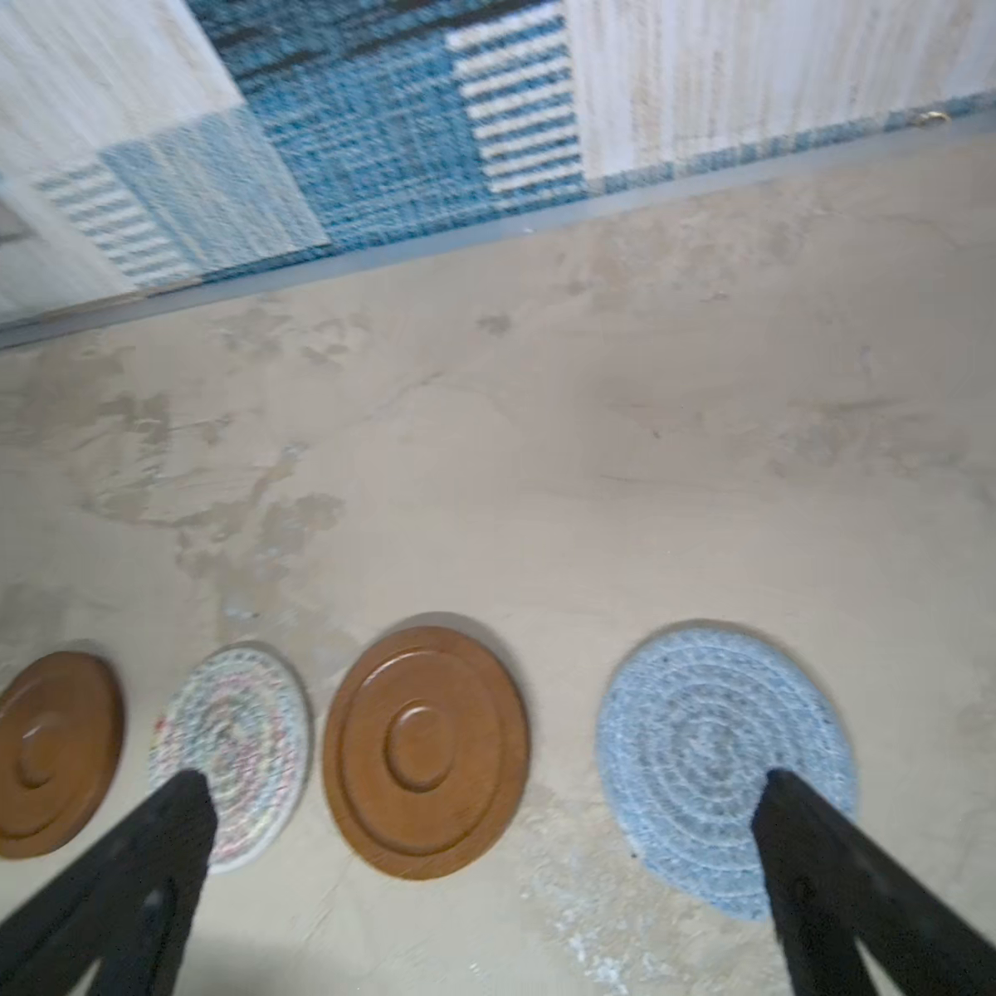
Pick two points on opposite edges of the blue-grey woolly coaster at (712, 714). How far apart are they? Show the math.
Real span ≈ 10.6 cm
Opposite edges: (640, 855), (798, 669)
Apparent span = √((798 − 640)² + (855 − 669)²) = 244 px
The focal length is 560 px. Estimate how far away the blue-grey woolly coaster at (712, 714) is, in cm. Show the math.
Depth = focal length × real span ÷ apparent span = 560 × 10.6 ÷ 244 = 24.3 cm
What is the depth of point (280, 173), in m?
0.417
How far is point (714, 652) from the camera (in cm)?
26.9
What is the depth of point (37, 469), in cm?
45.7
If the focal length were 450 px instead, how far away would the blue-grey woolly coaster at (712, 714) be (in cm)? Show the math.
Depth = focal length × real span ÷ apparent span = 450 × 10.6 ÷ 244 = 19.5 cm
